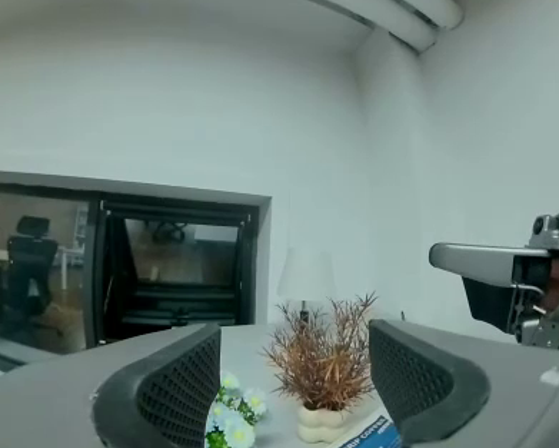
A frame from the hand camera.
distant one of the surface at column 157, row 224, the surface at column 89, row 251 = surface at column 157, row 224
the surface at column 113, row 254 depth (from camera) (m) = 1.118
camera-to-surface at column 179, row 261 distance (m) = 1.287
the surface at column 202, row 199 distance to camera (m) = 1.104
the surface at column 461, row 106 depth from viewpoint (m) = 0.782
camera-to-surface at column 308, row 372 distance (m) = 0.281
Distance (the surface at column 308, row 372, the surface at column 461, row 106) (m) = 1.276
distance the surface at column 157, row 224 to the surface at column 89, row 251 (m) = 0.418
